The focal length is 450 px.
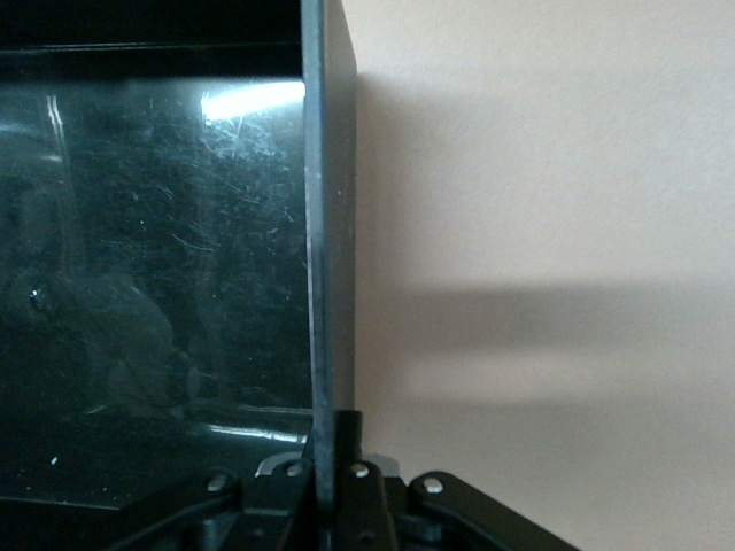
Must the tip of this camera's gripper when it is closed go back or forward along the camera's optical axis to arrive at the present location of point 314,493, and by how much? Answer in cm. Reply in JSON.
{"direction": "back", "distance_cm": 5.2}

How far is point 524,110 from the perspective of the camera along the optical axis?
198 mm

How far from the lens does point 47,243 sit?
20.1cm

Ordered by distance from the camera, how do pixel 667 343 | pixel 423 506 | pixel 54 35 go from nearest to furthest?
pixel 423 506, pixel 54 35, pixel 667 343

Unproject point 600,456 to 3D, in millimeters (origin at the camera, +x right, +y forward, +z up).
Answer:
(110, 211, -86)

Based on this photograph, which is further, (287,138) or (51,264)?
(51,264)

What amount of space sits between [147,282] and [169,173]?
0.05m

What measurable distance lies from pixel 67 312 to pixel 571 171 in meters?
0.24

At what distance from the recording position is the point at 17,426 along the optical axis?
0.709ft

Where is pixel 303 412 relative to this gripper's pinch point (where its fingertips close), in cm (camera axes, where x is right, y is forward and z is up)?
(-1.9, 3.8, -0.2)

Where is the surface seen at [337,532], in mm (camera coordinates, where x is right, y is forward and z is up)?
(-7, 90, -52)

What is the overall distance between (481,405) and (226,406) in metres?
0.12

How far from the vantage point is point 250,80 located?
179 millimetres

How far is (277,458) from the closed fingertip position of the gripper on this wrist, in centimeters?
5.0

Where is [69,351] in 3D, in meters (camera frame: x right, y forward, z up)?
(-0.143, 0.209, -0.035)

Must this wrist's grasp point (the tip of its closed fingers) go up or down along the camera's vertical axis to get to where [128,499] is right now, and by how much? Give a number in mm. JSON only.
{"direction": "down", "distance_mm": 46}

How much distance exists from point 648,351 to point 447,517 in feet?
0.50

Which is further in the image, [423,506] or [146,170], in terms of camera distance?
[146,170]

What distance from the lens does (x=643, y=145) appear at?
0.634ft

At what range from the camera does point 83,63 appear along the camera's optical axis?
0.18 m

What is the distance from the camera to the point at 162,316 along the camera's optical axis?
20.2cm

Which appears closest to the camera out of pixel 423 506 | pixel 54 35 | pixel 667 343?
pixel 423 506

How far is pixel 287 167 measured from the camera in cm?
18.4

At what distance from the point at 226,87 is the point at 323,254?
0.12m

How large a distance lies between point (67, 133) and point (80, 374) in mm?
111

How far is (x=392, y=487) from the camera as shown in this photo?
116 mm

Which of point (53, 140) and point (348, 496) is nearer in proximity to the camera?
point (348, 496)
